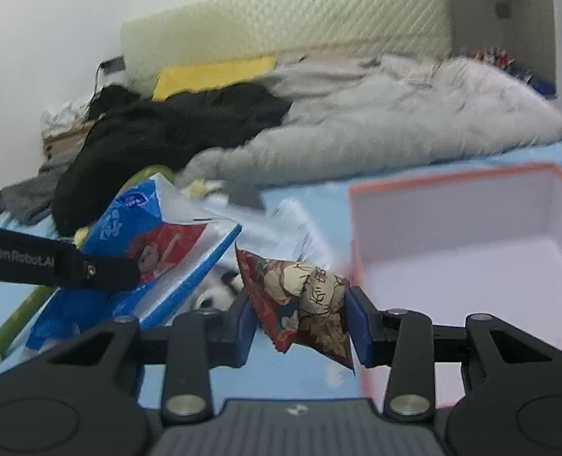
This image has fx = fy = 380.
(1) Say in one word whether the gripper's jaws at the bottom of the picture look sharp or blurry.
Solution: Sharp
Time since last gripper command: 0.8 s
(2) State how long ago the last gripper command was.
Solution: 0.8 s ago
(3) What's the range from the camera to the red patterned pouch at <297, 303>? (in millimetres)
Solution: The camera is 134 millimetres from the red patterned pouch at <297, 303>.
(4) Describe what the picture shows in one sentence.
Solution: A black gripper holds a shiny red and gold patterned packet beside an open box with a pale inside, with a blue and red package to the left and heaped dark and light fabric behind.
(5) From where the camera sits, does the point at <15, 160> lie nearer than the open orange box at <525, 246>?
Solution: no
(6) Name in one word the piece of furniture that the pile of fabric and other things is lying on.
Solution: Bed
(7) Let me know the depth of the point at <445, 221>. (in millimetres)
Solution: Roughly 490 millimetres.
